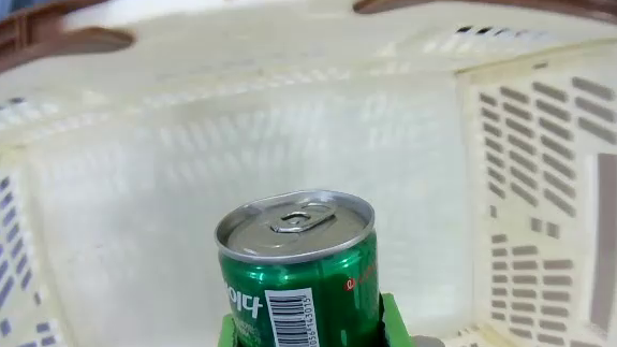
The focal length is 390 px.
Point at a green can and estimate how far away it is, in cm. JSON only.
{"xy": [296, 250], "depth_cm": 10.9}
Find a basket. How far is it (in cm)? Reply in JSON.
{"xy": [446, 90], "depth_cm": 28.9}
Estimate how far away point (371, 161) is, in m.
0.293
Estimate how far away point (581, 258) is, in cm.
19.2
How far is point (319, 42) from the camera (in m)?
0.143
